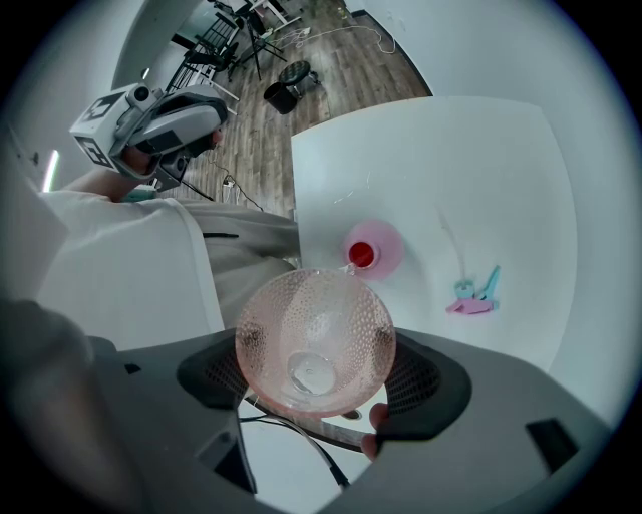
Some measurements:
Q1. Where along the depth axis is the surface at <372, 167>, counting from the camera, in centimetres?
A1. Around 24.9 centimetres.

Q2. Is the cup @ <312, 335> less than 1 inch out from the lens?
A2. No.

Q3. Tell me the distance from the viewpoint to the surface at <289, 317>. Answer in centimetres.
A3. Around 7.6 centimetres.

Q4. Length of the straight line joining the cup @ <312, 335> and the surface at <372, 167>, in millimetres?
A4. Around 290 millimetres.

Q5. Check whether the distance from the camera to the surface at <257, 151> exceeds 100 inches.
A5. No.

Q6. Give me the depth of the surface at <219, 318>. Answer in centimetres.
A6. Around 16.0 centimetres.

